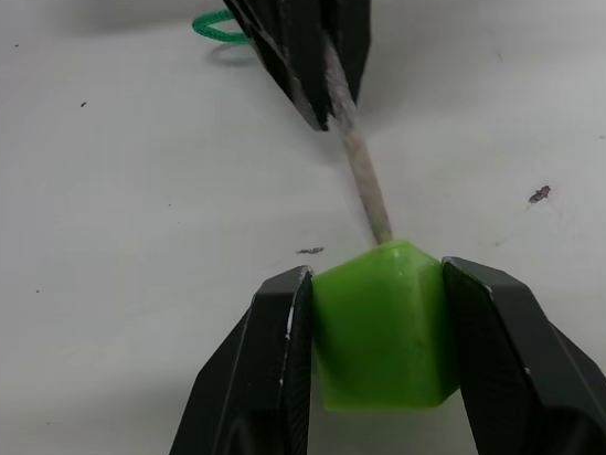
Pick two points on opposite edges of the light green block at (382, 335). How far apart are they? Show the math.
Actual span ~ 3.0 cm
Opposite edges: (370, 250), (394, 409)
Apparent span = sqrt((394 - 370)**2 + (409 - 250)**2) = 161 px
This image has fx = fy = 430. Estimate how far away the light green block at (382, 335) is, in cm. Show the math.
Distance from the camera = focal length * actual span / apparent span = 430 * 3.0 / 161 = 8.0 cm
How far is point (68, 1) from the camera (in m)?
0.141
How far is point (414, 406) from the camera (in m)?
0.078
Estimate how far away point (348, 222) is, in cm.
11.2
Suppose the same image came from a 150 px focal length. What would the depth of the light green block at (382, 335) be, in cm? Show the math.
Distance from the camera = focal length * actual span / apparent span = 150 * 3.0 / 161 = 2.8 cm
